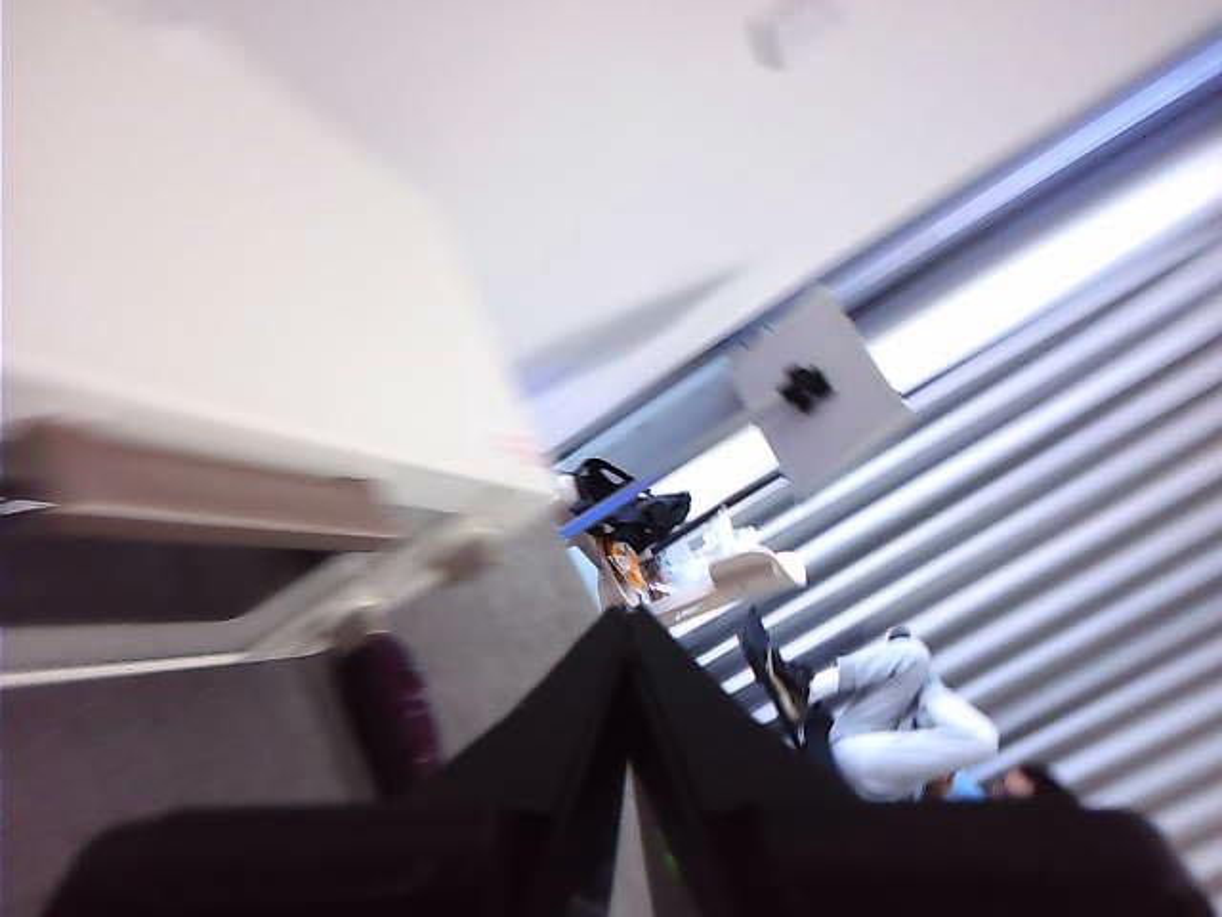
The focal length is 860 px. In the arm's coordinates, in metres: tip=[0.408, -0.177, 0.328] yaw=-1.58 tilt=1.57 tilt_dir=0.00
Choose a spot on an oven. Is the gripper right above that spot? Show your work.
Oven: at (210, 306)
Going straight down, the gripper lands: below the image
Offset right in the image ≈ -0.100 m
Offset up in the image ≈ 0.188 m
Image right, in the arm's axes = (cos(yaw), sin(yaw)) = (cos(-1.58), sin(-1.58)) = (-0.009, -1.000)
Image up, in the arm's axes = (-sin(yaw), cos(yaw)) = (1.000, -0.009)
Move = offset right × image right + offset up × image up = -0.100 × (-0.009, -1.000) + 0.188 × (1.000, -0.009) = (0.189, 0.098) m
Goal = tip + move = (0.408, -0.177) + (0.189, 0.098) = (0.597, -0.079) m
Distance to move = √(0.189² + 0.098²) = 0.213 m
Lined up (within 0.02 m)? 0.213 ≥ 0.02, so no
